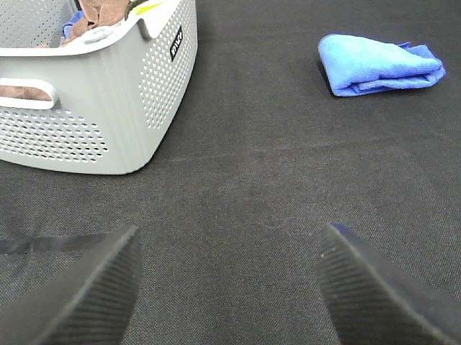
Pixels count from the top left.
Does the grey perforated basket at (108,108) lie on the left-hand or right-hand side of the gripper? left
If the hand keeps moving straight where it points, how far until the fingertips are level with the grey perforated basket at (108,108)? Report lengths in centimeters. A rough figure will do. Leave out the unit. 25
